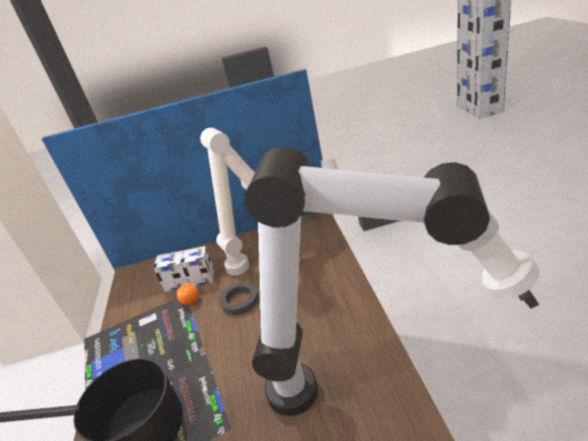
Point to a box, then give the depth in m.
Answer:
(184,268), 1.339 m

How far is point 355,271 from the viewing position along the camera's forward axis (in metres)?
1.287

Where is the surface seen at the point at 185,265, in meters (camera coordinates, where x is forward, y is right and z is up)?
(1.331, -0.332, -0.136)

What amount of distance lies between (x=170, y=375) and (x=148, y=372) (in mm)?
81

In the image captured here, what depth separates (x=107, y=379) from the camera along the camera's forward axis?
1011mm

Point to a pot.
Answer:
(119, 405)

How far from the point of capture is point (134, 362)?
1.018 m

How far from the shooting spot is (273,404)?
3.083ft

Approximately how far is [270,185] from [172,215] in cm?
95.9

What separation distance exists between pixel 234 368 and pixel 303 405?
22.5 cm

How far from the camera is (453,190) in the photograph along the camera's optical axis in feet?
2.016

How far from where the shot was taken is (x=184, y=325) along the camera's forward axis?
124.1cm

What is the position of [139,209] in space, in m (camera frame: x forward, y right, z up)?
(1.465, -0.519, 0.035)

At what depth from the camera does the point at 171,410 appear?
37.03 inches

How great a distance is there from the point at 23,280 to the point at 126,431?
4.387 feet

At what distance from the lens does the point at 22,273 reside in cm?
197.5

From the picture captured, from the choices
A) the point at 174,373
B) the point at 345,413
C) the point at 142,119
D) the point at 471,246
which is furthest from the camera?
the point at 142,119

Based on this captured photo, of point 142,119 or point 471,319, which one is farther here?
point 471,319

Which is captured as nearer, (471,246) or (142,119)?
(471,246)
